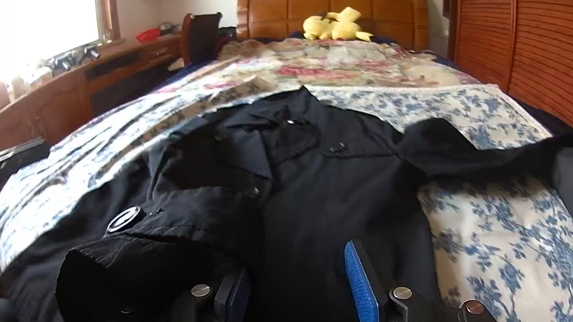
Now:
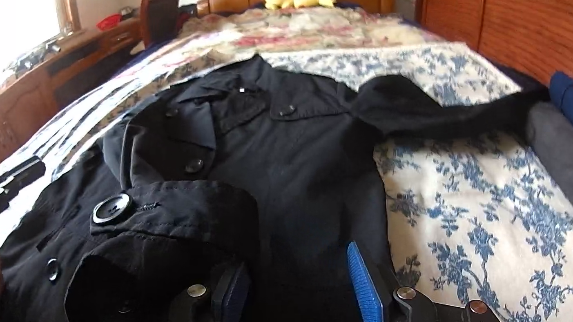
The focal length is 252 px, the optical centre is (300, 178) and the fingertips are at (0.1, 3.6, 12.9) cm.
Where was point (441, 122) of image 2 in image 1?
[479, 166]
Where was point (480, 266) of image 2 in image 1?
[509, 297]
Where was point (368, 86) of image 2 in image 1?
[414, 130]
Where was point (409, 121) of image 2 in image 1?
[451, 165]
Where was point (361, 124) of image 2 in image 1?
[408, 167]
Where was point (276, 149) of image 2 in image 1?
[331, 185]
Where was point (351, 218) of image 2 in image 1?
[404, 255]
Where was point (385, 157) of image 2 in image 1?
[428, 197]
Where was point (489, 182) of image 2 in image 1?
[518, 223]
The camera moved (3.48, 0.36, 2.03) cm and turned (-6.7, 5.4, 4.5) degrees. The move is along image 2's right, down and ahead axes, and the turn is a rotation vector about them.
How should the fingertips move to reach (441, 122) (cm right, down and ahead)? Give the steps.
Match in image 1: (479, 166)
Lens distortion: too large to triangulate
Depth by eye ≈ 26.6 cm
Right of the camera ≈ 17.2 cm
Down from the camera ≈ -6.9 cm
From the fingertips = (right, down, depth) - fingertips = (17.2, -6.9, 26.6) - (0.1, 3.6, 12.9) = (17.1, -10.5, 13.7) cm
Between the fingers? no
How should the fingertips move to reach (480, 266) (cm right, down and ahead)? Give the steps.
Match in image 1: (509, 297)
Lens distortion: too large to triangulate
Depth by eye ≈ 15.7 cm
Right of the camera ≈ 14.7 cm
Down from the camera ≈ 7.1 cm
From the fingertips = (right, down, depth) - fingertips = (14.7, 7.1, 15.7) - (0.1, 3.6, 12.9) = (14.6, 3.5, 2.8) cm
Between the fingers? no
